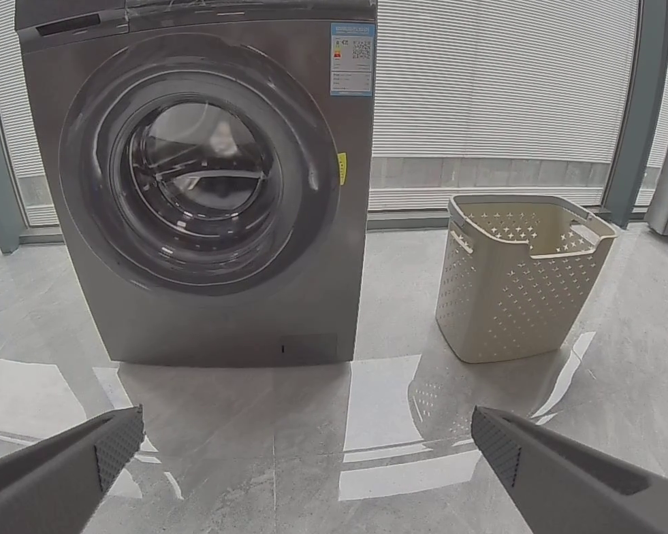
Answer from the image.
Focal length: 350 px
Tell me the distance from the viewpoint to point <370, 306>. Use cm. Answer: 103.5 cm
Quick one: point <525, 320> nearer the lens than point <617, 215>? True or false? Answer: true
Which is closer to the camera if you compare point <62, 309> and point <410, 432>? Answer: point <410, 432>
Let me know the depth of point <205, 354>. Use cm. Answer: 76.3 cm
